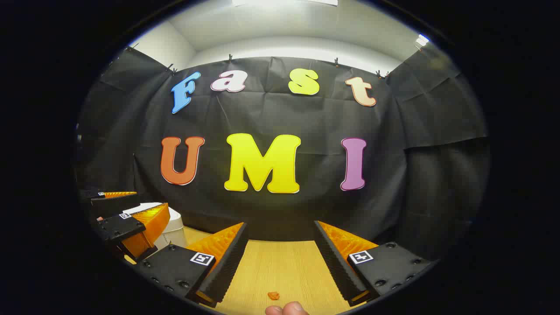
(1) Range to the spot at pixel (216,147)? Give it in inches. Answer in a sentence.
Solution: The spot at pixel (216,147) appears at a camera distance of 25.9 in.
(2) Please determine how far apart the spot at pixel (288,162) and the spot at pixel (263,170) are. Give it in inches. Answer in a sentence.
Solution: Between the spot at pixel (288,162) and the spot at pixel (263,170), the distance is 5.0 in.
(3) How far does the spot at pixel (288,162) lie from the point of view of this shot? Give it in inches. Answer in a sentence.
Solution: Seen from the camera, the spot at pixel (288,162) lies at a depth of 25.9 in.
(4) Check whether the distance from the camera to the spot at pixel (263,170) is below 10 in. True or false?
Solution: False
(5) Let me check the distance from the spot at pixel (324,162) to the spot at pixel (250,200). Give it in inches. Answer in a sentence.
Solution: distance from the spot at pixel (324,162) to the spot at pixel (250,200) is roughly 16.5 in
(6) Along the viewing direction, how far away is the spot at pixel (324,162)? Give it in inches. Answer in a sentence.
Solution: Along the camera's viewing axis, the spot at pixel (324,162) is 26.2 in out.
